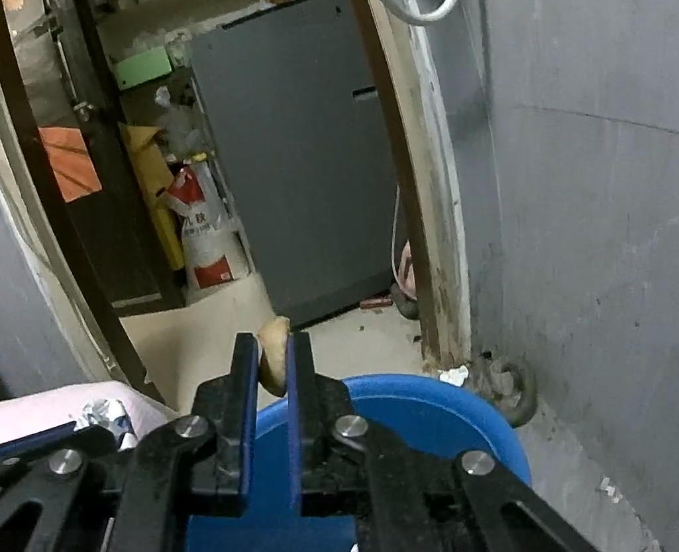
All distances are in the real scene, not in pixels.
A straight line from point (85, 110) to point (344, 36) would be 91.2cm long.
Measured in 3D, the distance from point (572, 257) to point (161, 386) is 108.4cm.
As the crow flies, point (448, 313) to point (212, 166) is 113.1cm.
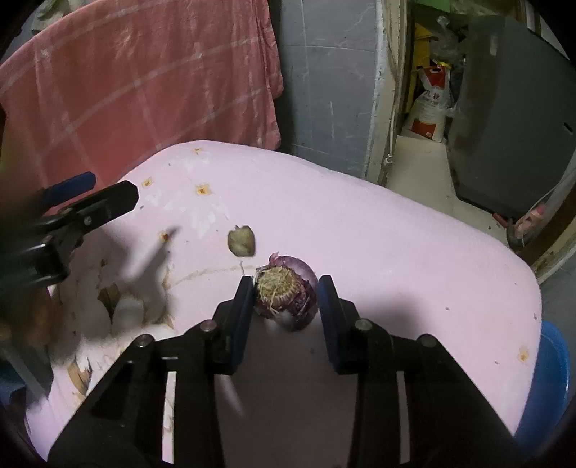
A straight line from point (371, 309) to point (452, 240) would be 8.4cm long.
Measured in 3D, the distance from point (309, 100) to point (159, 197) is 45.9cm.
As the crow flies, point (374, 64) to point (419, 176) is 71.1cm.
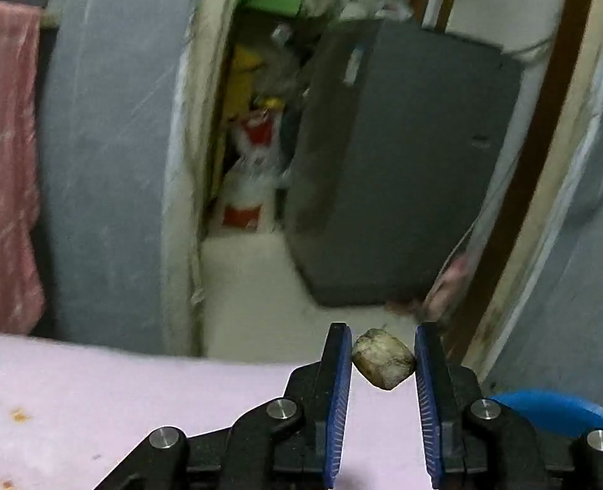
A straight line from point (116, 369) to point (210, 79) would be 42.7cm long.
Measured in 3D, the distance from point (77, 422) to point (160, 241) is 43.2cm.
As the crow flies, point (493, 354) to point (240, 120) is 118.6cm.
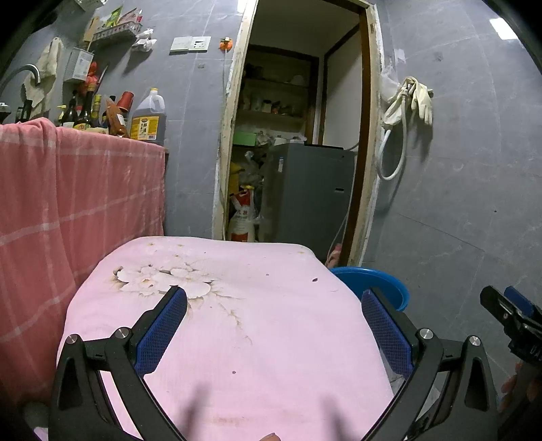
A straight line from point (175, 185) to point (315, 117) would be 173.3cm long.
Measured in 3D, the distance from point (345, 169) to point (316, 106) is 104.2cm.
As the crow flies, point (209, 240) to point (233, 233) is 132.7cm.
